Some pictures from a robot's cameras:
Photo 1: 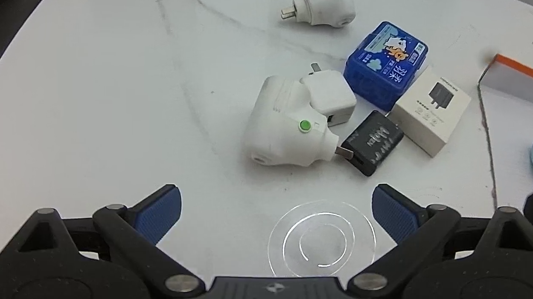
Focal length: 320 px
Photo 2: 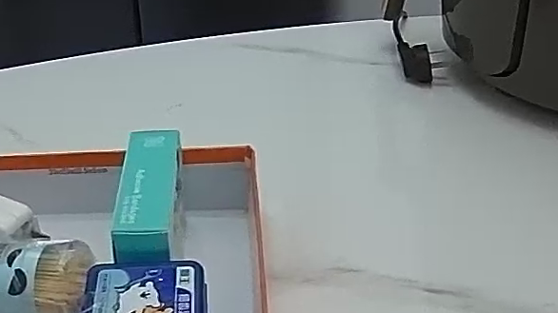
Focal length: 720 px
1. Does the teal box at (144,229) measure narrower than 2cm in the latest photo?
Nope
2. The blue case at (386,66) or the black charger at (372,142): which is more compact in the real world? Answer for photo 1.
black charger
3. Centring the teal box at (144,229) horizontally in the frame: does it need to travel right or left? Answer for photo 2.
right
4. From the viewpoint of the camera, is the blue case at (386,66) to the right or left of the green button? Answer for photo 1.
right
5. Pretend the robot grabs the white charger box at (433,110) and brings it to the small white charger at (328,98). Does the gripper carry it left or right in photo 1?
left
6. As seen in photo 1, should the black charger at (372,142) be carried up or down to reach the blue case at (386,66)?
up
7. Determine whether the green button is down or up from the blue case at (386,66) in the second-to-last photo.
down
